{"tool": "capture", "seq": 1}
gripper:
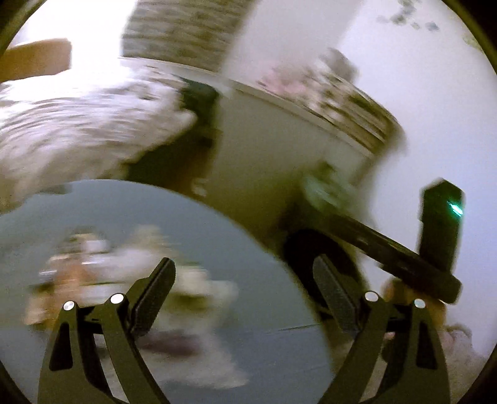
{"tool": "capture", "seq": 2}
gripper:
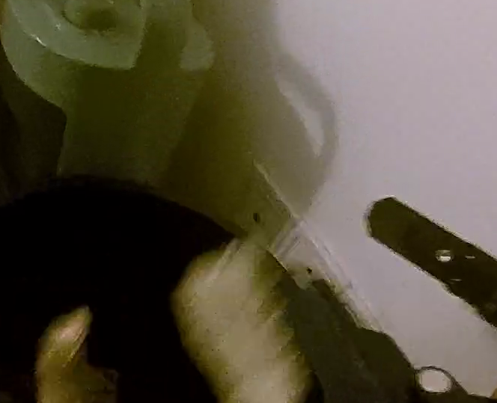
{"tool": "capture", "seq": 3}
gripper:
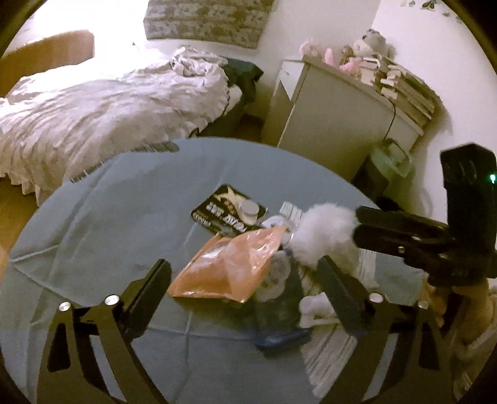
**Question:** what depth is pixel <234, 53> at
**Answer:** 130.0 cm

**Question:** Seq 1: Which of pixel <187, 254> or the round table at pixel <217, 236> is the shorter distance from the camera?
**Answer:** pixel <187, 254>

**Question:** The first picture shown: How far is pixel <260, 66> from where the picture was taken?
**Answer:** 134.1 cm

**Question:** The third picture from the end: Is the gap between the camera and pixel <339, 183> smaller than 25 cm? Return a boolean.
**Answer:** false

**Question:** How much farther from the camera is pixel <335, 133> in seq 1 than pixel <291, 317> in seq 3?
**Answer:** 45.7 cm

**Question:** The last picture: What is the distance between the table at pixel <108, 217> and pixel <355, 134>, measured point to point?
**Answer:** 75.8 cm

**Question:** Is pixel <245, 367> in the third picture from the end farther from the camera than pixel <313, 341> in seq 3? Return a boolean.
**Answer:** true

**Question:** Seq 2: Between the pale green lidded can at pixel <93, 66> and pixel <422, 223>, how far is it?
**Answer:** 23.6 cm

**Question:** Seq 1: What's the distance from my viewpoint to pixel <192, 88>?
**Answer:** 124.9 cm

